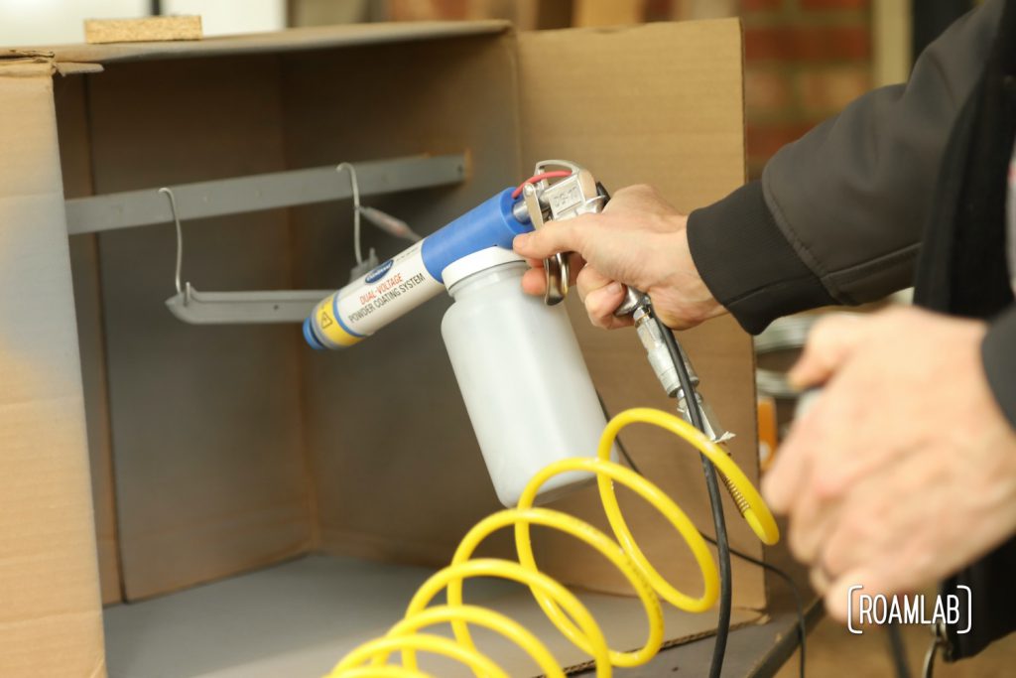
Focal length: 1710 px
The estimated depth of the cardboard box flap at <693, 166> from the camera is one hundred thirty-six centimetres.
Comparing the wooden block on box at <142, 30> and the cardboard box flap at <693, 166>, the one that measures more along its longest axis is the cardboard box flap.
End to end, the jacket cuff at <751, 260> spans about ten centimetres.
